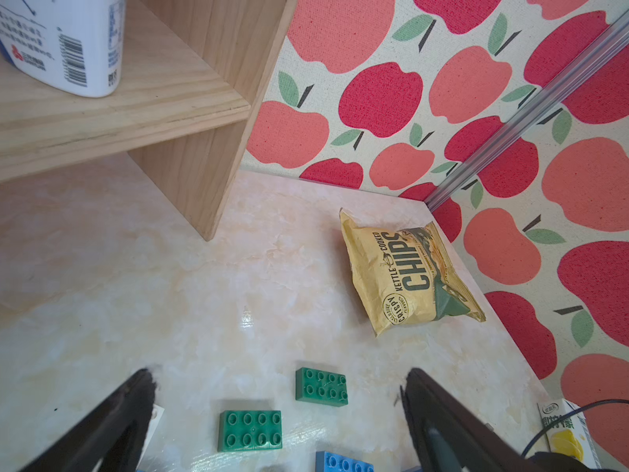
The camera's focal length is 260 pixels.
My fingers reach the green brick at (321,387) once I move 0.049m right, 0.216m down and 0.144m forward.
